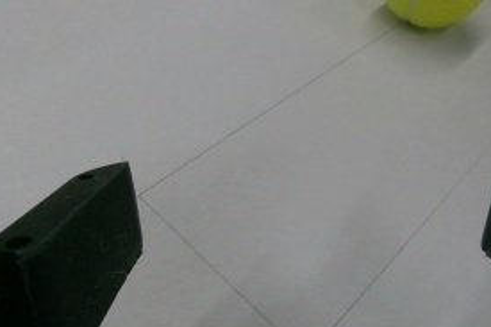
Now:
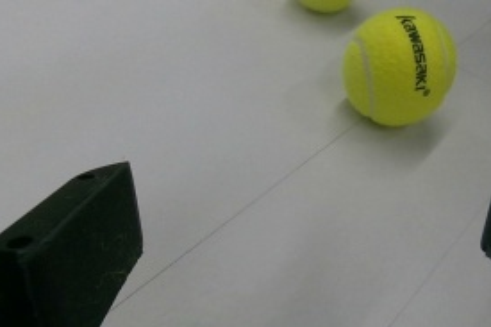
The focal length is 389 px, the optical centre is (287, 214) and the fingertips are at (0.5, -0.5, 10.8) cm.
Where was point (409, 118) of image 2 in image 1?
[450, 19]
